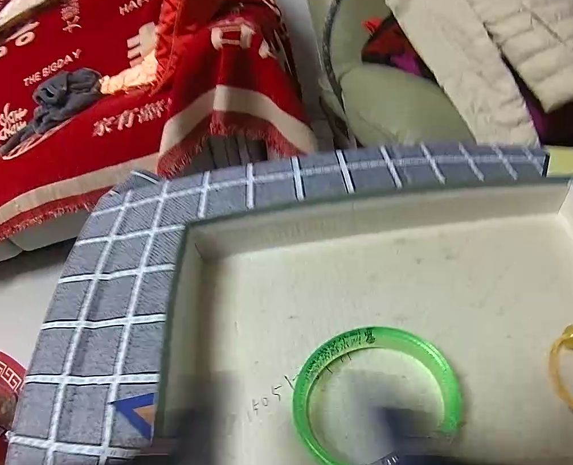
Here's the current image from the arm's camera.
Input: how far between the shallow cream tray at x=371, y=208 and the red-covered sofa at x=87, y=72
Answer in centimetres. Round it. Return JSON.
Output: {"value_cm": 127}
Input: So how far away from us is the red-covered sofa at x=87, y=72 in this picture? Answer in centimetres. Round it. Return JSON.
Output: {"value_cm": 104}
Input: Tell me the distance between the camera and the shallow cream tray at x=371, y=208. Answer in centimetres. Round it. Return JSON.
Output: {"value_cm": 22}
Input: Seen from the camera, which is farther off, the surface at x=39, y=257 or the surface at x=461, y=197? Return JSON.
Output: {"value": "surface at x=39, y=257"}
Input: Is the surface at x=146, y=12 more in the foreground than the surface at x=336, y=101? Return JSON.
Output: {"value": false}
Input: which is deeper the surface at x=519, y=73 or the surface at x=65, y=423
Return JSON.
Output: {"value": "surface at x=519, y=73"}
